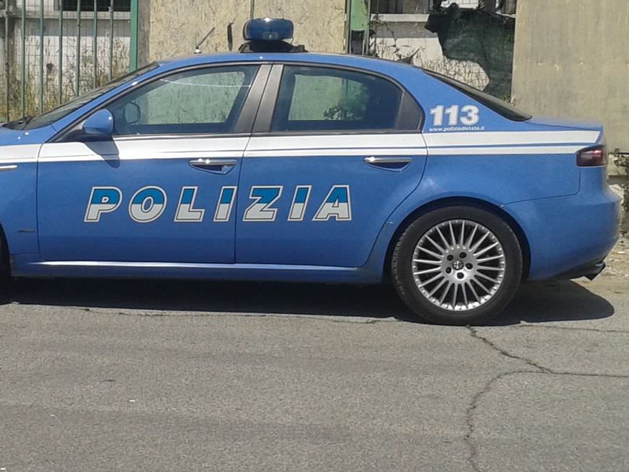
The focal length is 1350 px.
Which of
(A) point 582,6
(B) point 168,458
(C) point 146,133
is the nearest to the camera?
(B) point 168,458

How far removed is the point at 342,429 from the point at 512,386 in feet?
3.85

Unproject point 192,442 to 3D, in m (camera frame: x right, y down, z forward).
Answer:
(-0.50, 0.84, 5.48)

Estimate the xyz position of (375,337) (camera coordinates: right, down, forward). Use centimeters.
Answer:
(33, 56, 749)

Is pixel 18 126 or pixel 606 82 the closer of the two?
pixel 18 126

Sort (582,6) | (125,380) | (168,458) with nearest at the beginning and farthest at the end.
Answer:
1. (168,458)
2. (125,380)
3. (582,6)

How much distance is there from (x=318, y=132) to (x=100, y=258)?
1.44 metres

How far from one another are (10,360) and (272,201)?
181cm

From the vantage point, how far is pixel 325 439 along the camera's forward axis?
221 inches

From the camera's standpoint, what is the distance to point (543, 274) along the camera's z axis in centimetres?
783

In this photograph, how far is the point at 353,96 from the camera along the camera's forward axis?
7.82 metres

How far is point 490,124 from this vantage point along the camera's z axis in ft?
25.7

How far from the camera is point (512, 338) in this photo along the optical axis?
7.62 m

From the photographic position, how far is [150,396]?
611cm

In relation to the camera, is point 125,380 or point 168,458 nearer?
point 168,458

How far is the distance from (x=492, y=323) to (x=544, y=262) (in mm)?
473

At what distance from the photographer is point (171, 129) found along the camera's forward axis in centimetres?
771

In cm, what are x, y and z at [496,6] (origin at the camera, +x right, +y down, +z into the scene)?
(172, -218, 1302)

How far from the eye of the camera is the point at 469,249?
7.77 metres

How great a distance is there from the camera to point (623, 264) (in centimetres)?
1008

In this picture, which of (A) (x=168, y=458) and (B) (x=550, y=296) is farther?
(B) (x=550, y=296)

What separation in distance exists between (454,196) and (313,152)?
0.83 m

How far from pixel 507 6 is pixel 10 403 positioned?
28.3 ft
